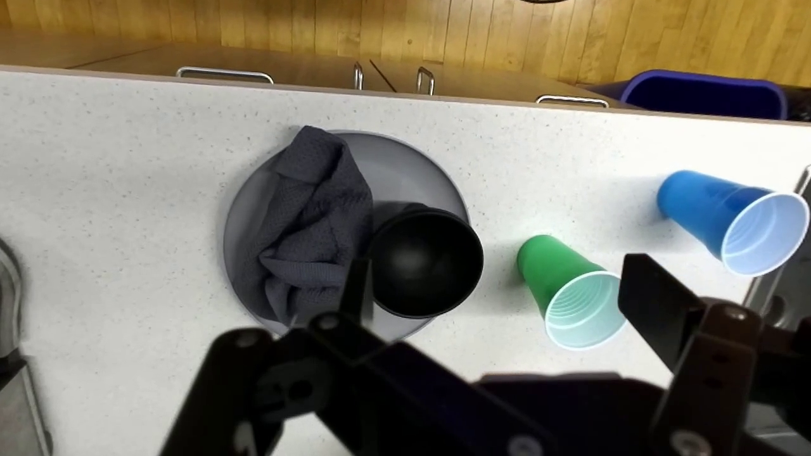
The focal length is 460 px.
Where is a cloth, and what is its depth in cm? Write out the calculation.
Location: (313, 235)
Edges: (279, 321), (343, 141)
Apparent size = √((343 - 279)² + (321 - 141)²) = 191 px
True size ≈ 19.6 cm
Distance from the camera = focal length · true size / apparent size = 460 · 19.6 / 191 = 47.2 cm
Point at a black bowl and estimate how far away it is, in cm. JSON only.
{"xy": [426, 255], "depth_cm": 49.8}
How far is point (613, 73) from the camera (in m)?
1.388
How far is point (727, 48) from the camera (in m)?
1.411
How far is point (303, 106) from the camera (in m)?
0.442
